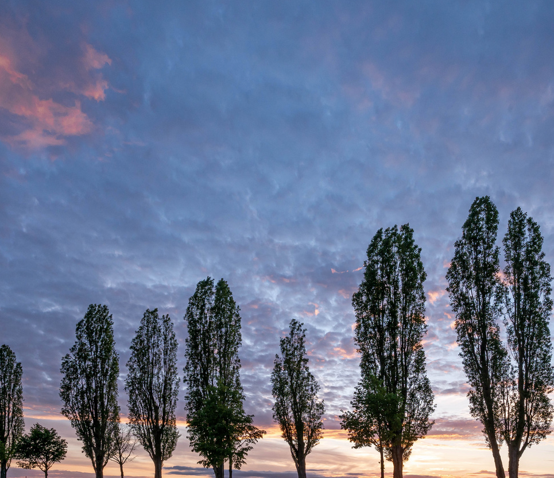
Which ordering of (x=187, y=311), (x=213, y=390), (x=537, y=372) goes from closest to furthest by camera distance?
(x=537, y=372) → (x=213, y=390) → (x=187, y=311)

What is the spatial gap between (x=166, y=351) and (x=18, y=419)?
3185 cm

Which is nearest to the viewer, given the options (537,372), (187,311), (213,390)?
(537,372)

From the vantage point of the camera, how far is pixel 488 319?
33955mm

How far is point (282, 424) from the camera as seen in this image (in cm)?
4117

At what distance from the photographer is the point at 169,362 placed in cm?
4977

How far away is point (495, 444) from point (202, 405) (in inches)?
995

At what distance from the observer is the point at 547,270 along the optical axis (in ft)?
109

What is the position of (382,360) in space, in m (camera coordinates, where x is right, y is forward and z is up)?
(9.19, 37.22, -10.63)

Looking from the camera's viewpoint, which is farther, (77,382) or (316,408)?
(77,382)

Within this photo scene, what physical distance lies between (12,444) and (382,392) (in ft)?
180

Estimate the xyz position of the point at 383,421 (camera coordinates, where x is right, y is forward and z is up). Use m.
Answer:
(8.38, 33.35, -14.33)

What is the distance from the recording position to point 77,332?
54.3 m

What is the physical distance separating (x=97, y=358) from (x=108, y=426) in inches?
309

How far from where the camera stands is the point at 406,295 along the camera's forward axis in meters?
37.8

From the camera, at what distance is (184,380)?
45669 mm

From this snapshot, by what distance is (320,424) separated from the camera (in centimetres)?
4026

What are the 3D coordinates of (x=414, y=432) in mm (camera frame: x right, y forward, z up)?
(11099, 34119, -15615)

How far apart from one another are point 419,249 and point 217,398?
22390 mm

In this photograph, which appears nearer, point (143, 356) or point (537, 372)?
point (537, 372)

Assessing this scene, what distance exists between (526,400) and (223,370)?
2795 centimetres

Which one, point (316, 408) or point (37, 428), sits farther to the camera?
point (37, 428)

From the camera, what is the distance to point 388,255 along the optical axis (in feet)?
128
